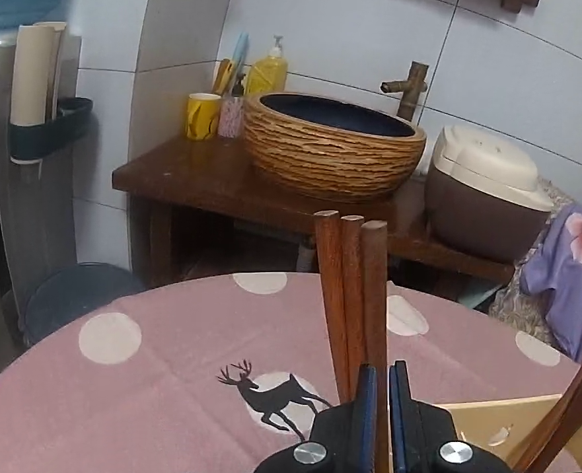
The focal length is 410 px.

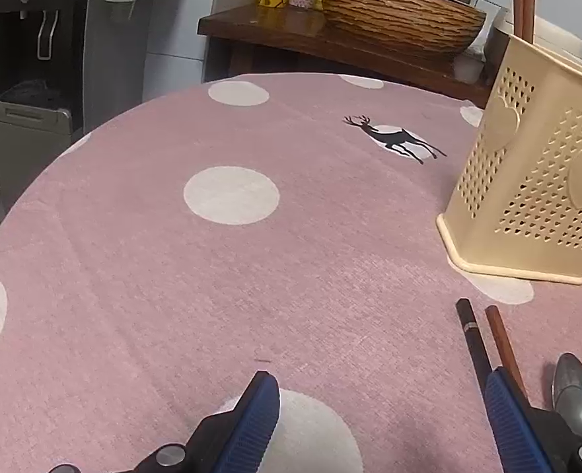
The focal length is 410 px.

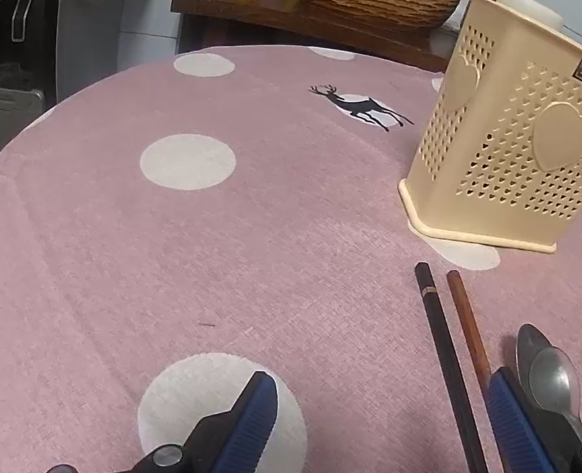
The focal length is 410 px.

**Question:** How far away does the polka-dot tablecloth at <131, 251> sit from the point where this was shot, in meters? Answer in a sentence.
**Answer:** Seen from the camera, the polka-dot tablecloth at <131, 251> lies at a depth of 0.207 metres.

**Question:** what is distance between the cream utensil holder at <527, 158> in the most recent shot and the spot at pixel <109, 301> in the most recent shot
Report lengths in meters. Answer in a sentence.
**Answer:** The cream utensil holder at <527, 158> in the most recent shot and the spot at pixel <109, 301> in the most recent shot are 0.248 metres apart.

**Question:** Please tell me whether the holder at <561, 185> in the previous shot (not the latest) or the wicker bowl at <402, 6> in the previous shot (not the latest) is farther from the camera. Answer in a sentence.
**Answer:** Of the two, the holder at <561, 185> in the previous shot (not the latest) and the wicker bowl at <402, 6> in the previous shot (not the latest), the farther is the wicker bowl.

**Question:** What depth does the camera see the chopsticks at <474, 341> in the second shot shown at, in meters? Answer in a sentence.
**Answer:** The chopsticks at <474, 341> in the second shot shown has a depth from the camera of 0.206 metres.

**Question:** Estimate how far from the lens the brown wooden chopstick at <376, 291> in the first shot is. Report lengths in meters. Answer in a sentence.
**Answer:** As far as I can tell, the brown wooden chopstick at <376, 291> in the first shot is 0.130 metres from the camera.

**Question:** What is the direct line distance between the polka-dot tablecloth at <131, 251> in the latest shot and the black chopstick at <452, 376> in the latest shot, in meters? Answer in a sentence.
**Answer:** The Euclidean distance from the polka-dot tablecloth at <131, 251> in the latest shot to the black chopstick at <452, 376> in the latest shot measures 0.177 metres.

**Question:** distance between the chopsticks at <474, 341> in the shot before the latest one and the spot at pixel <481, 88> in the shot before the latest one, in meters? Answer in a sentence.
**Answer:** The segment joining the chopsticks at <474, 341> in the shot before the latest one and the spot at pixel <481, 88> in the shot before the latest one has a length of 0.665 metres.

